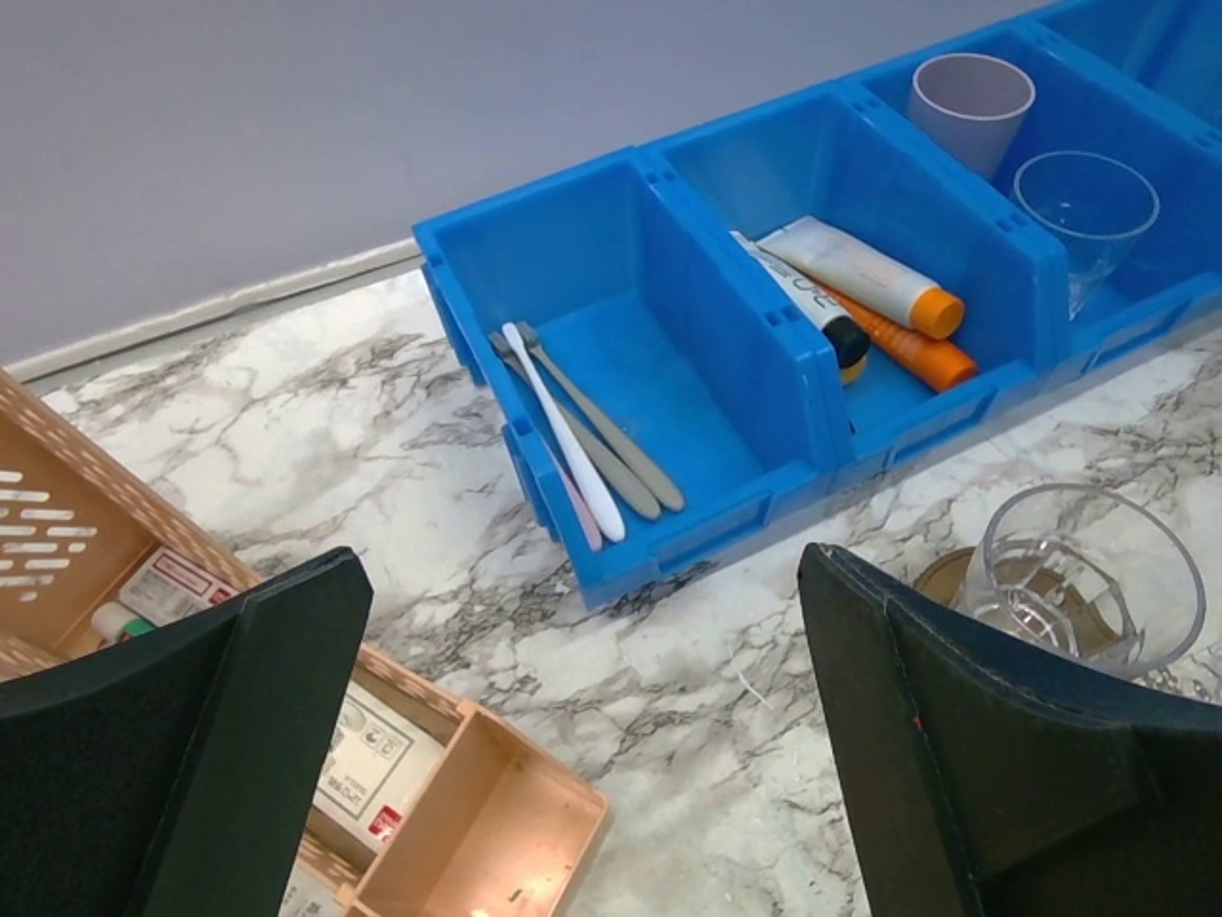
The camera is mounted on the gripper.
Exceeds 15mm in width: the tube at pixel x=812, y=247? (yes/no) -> yes
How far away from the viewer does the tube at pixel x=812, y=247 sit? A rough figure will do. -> It's roughly 540mm from the lens.
